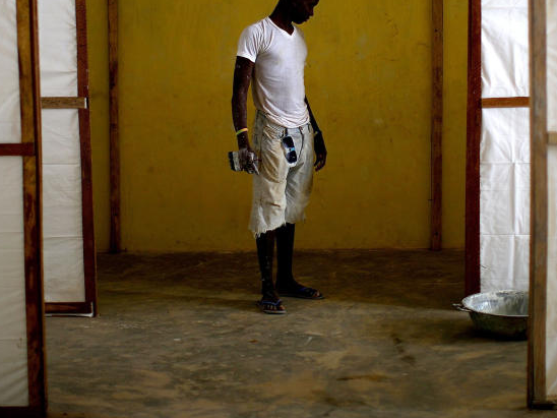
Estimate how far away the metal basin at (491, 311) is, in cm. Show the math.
Edges: (454, 306), (528, 308)
Actual size ≈ 35.1 cm
Size in pixels = √((528 − 454)² + (308 − 306)²) = 74 px
Focal length ≈ 810 px
Distance = focal length × actual size ÷ size in pixels = 810 × 35.1 ÷ 74 = 384.2 cm
